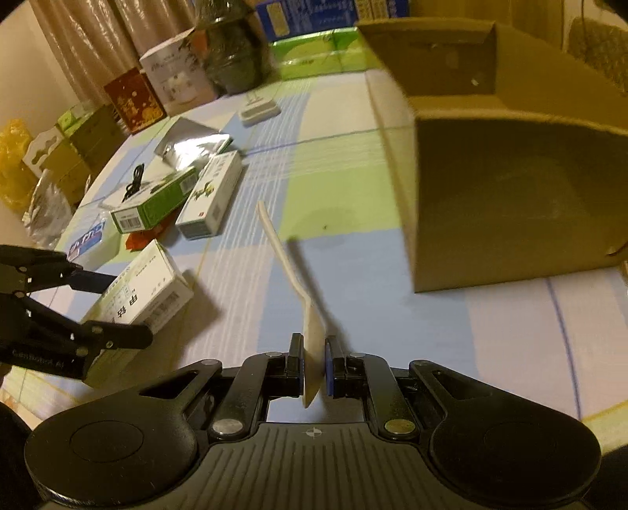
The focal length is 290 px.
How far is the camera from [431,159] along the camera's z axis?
11.0cm

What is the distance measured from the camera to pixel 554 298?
0.165 meters

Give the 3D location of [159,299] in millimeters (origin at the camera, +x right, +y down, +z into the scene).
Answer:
(-109, 20, 189)

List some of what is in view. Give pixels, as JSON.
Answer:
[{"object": "white spoon", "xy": [289, 271]}]

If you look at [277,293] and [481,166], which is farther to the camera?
[277,293]

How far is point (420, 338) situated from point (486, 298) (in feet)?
0.190

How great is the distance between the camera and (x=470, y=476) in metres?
0.038

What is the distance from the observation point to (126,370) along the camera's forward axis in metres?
0.219

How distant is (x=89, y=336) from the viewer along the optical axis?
14.1cm

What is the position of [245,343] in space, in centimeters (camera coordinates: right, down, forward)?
(-5.0, 5.3, 21.2)

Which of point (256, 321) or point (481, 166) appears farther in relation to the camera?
point (256, 321)

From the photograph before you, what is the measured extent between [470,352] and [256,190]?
26.6cm

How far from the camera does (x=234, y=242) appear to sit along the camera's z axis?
276 millimetres

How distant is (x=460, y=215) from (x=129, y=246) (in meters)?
0.339

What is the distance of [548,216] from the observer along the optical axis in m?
0.125

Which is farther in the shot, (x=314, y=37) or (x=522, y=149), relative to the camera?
(x=314, y=37)

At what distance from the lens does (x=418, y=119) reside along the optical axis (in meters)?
0.096

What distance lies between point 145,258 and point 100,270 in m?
0.173
